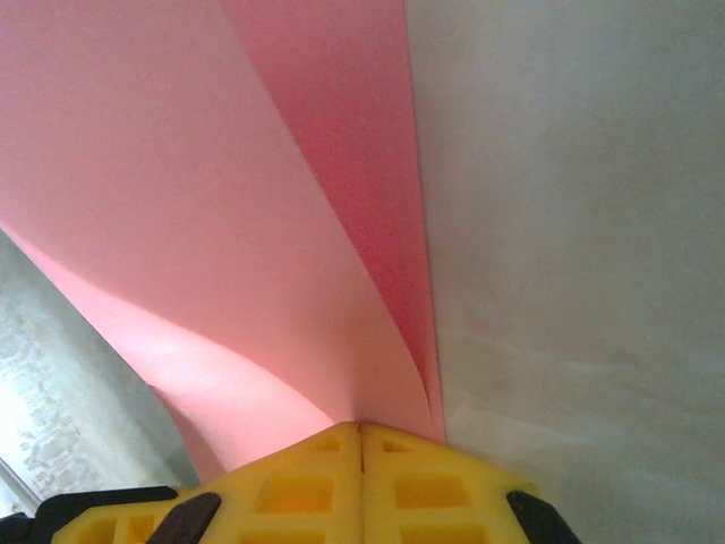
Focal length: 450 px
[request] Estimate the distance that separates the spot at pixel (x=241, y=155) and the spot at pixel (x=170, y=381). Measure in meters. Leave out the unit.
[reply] 0.089
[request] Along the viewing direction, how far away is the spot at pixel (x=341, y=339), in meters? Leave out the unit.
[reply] 0.082
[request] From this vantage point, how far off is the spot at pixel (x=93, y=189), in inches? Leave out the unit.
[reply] 4.5
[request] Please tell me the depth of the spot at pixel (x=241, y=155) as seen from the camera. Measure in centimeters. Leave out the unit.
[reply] 7.8
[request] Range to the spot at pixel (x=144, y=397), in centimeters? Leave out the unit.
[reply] 15.9
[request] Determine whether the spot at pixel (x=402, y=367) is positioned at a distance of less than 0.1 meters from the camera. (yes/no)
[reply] yes
